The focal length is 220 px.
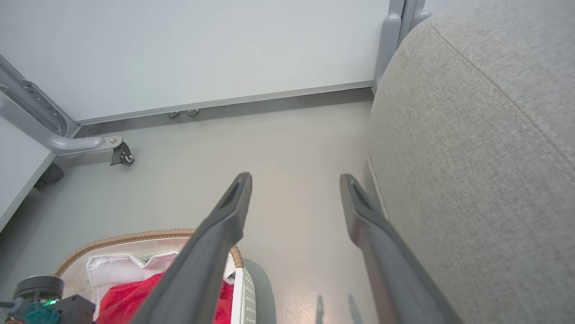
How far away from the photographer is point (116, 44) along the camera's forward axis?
50.5cm

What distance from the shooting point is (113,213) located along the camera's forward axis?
1.761 feet

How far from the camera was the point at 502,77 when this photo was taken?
0.159 m

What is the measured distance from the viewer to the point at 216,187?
1.779 ft

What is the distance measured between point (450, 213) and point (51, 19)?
0.796 meters

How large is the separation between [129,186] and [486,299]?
71.3cm

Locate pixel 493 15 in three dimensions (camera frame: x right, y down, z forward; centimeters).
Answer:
(19.4, -13.7, 19.5)

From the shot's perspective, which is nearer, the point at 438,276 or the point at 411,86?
the point at 438,276

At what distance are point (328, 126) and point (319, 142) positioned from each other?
0.067 metres

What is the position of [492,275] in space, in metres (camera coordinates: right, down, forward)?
(0.133, 0.074, 0.136)

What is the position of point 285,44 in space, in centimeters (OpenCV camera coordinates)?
(-0.2, -27.5, 51.7)

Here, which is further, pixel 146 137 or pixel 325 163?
pixel 146 137

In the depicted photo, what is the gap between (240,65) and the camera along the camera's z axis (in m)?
0.555

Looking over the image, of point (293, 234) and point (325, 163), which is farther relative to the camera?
point (325, 163)

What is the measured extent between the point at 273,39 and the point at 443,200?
0.481 metres

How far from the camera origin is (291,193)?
1.644ft

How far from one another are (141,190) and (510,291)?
68.0 centimetres

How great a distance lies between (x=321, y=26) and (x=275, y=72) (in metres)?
0.153

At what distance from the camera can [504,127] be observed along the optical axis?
5.73 inches

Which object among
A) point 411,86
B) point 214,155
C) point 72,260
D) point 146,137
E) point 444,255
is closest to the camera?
point 444,255

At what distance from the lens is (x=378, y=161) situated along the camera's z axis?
0.326m

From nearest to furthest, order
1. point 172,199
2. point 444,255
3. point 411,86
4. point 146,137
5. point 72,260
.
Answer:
point 444,255 < point 411,86 < point 72,260 < point 172,199 < point 146,137

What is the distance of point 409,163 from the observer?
23.4cm
